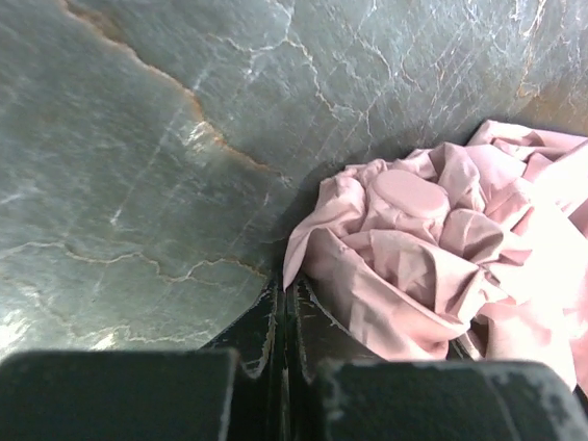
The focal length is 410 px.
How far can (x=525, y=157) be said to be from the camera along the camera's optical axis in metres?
0.17

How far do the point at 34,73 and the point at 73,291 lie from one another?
0.180ft

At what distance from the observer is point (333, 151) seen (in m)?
0.13

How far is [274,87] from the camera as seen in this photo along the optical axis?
0.10 metres

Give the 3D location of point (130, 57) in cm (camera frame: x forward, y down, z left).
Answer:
(7.6, -3.1, 3.1)

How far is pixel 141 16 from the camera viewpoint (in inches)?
2.88

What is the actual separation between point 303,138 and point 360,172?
0.096 ft

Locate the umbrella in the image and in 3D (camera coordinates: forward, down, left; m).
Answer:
(442, 259), at (0.119, 0.011, -0.044)

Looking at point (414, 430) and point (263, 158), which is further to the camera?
point (263, 158)

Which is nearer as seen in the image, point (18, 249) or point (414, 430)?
point (414, 430)

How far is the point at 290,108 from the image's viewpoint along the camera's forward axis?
0.11 metres

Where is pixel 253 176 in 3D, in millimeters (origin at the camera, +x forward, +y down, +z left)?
(114, -12, 11)

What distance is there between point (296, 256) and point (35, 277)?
0.231 feet

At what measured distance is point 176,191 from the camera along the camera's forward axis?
0.10m

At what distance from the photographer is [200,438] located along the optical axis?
3.1cm

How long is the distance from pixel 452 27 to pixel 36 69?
0.11 metres

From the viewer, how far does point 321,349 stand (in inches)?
3.13

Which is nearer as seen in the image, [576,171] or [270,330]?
[270,330]
